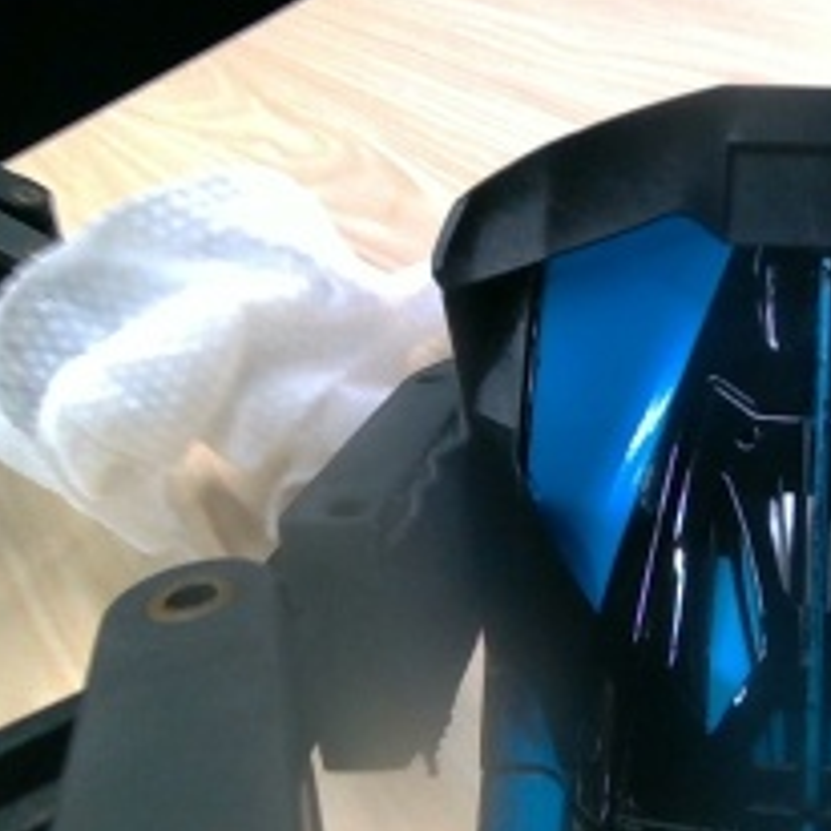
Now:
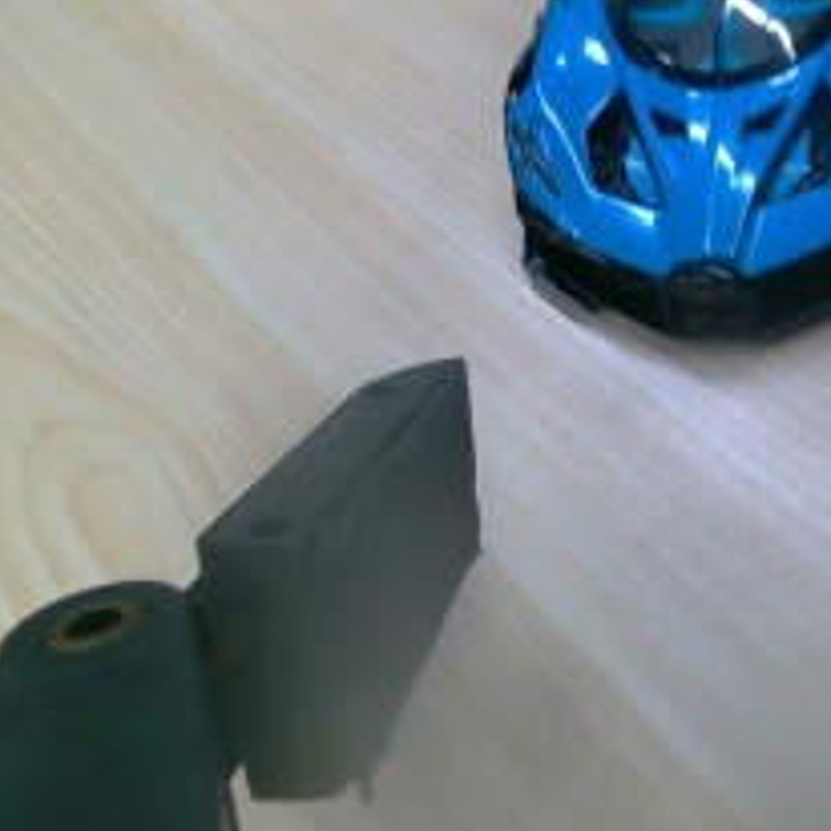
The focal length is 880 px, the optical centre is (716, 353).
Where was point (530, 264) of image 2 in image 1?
out of view
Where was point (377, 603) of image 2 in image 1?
on the gripper
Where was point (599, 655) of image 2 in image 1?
out of view
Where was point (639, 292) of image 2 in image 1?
out of view
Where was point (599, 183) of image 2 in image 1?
out of view
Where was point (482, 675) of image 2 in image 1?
out of view
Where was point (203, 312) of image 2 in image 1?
out of view
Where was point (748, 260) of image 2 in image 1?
out of view
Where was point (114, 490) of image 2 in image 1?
out of view
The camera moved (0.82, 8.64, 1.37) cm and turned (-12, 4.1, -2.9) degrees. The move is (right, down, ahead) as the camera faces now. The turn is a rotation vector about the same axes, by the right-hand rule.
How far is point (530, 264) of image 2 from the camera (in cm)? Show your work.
Match in image 1: out of view, so can't triangulate
Depth by eye: about 14.3 cm
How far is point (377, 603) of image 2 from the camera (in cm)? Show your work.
Match in image 1: it moves with the camera, so can't triangulate
Depth by eye: about 7.4 cm
